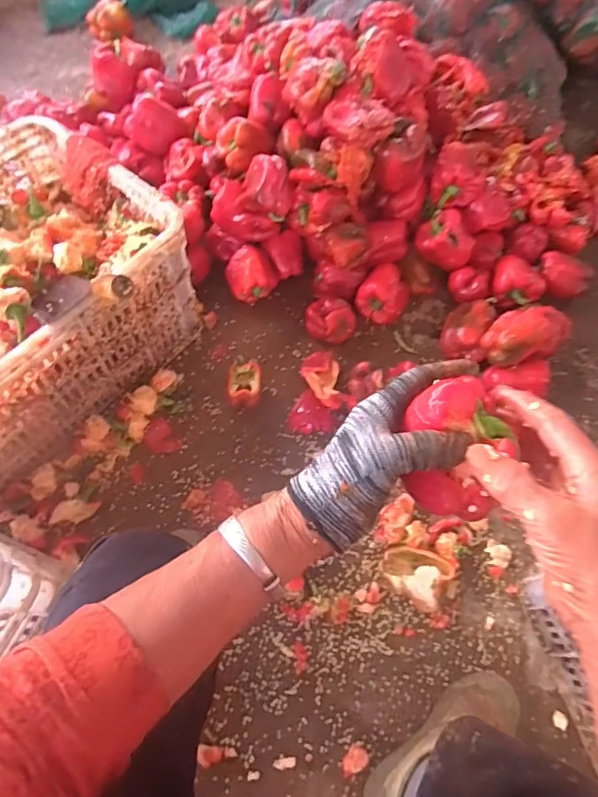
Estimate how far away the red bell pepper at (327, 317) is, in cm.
99.6
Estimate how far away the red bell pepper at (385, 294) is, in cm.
102.2
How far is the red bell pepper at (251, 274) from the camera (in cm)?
101.9
